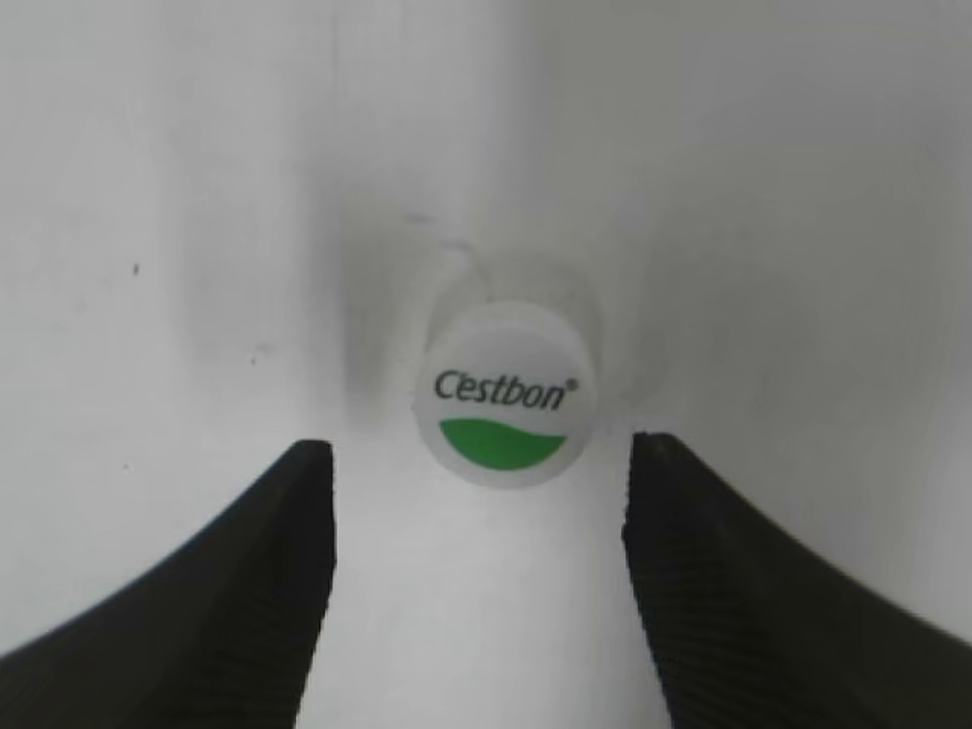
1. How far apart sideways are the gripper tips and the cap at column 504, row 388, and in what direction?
Right 3 mm.
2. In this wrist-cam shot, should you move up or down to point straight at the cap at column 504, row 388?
Up.
